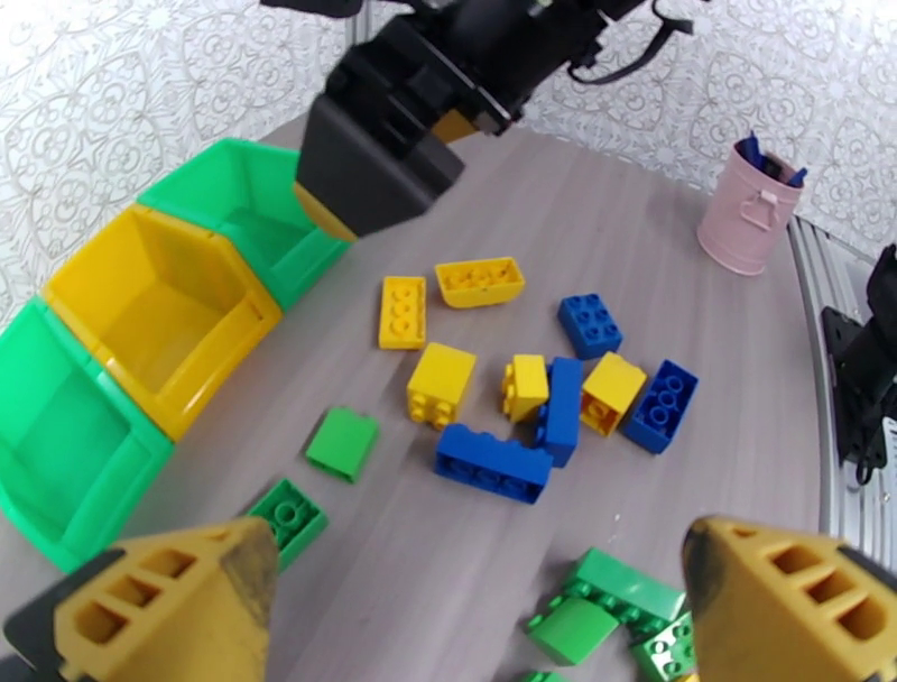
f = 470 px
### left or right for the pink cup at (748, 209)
right

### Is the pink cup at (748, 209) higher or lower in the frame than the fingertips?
higher

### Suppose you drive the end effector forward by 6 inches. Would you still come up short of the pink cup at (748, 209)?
yes

